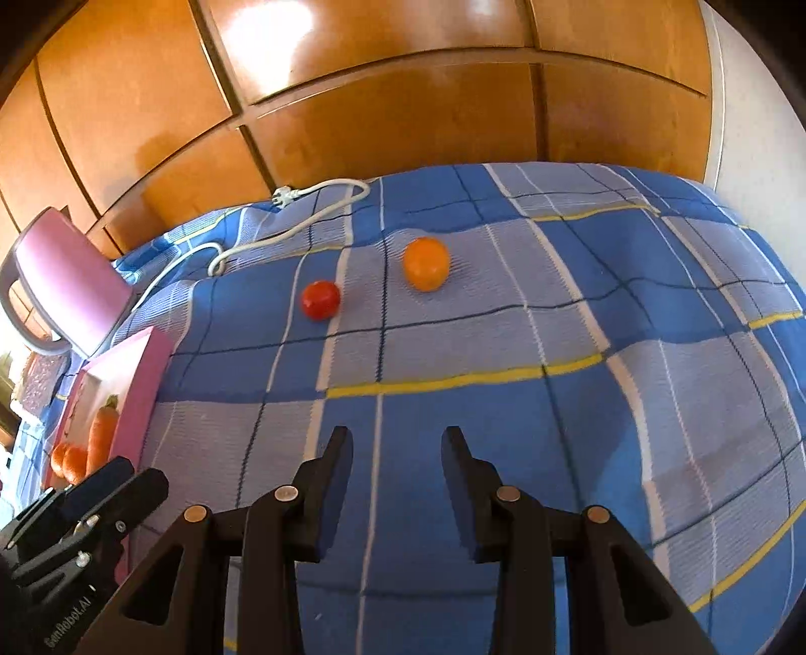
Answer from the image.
Identify the one closer to the camera: the blue checked bedspread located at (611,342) or the red tomato.
the blue checked bedspread

What would you say the width of the red tomato is? No need to be exact.
around 0.03 m

In the real world, how wide is the orange located at (426,258)? No need to be exact.
around 0.03 m

